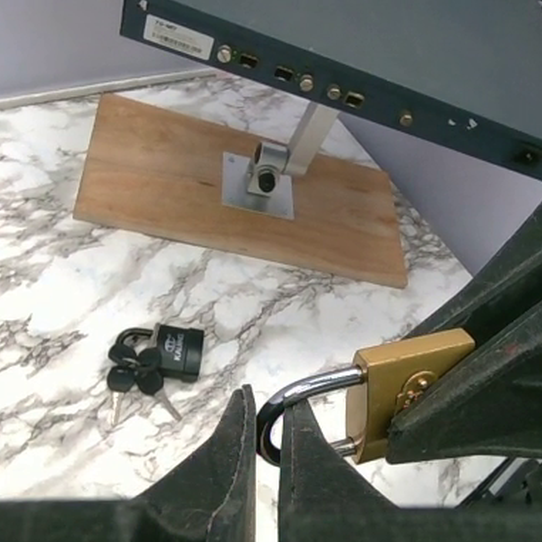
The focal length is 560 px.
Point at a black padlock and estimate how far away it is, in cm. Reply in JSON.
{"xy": [178, 343], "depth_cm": 58.2}
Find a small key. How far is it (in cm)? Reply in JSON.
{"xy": [121, 379], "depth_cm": 55.8}
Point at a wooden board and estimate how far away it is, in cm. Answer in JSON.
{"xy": [152, 162], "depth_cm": 71.3}
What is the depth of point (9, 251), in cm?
59.0
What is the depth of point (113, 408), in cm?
54.9
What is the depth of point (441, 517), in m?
0.034
